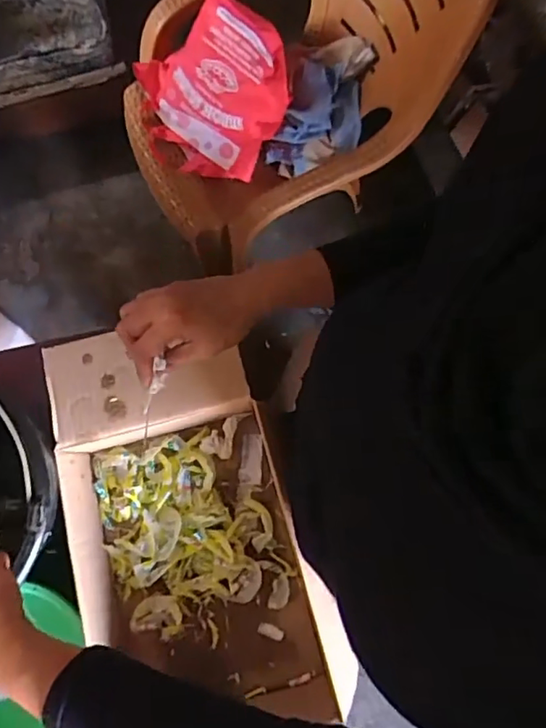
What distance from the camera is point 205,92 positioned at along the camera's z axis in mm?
1076

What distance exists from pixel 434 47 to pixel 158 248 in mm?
877

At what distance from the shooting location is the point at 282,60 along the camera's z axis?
3.599ft

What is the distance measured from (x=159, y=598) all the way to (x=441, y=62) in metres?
1.066

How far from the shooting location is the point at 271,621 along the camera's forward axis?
2.320ft

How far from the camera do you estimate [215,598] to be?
70.8 cm

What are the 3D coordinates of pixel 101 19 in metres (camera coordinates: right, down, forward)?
(-0.411, -0.821, 1.215)

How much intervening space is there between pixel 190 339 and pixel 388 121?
847 mm

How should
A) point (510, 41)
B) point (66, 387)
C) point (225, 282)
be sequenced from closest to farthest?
1. point (225, 282)
2. point (66, 387)
3. point (510, 41)

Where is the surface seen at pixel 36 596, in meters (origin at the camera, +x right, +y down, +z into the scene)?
(-0.281, 0.272, 0.653)

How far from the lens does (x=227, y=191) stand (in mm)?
1215

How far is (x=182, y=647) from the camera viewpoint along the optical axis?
0.698 meters

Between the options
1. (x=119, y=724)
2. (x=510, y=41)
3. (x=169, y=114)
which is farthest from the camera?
(x=169, y=114)

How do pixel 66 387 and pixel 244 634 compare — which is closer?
pixel 66 387

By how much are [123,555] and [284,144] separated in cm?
93.6

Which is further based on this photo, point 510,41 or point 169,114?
point 169,114

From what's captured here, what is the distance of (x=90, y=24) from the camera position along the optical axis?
4.000 ft

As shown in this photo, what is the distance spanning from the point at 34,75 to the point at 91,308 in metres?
0.608

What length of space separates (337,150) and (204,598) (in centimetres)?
99.2

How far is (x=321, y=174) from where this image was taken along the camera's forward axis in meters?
1.051

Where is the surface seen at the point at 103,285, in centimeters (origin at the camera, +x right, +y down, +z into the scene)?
(-49.5, -23.2, 154.0)

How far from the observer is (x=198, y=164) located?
120.4 centimetres
